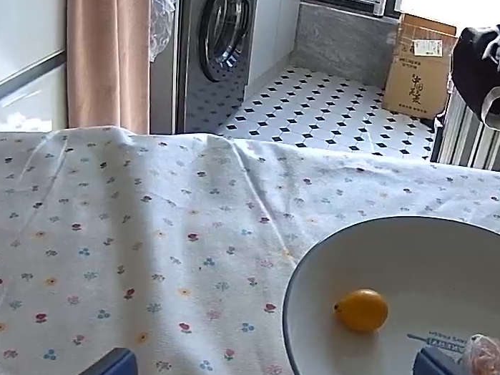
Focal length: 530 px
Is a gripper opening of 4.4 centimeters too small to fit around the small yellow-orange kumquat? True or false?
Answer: false
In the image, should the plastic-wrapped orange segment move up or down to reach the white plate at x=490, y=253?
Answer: up
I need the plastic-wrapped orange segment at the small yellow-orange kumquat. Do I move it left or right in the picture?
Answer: left
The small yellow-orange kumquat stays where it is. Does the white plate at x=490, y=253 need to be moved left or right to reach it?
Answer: left
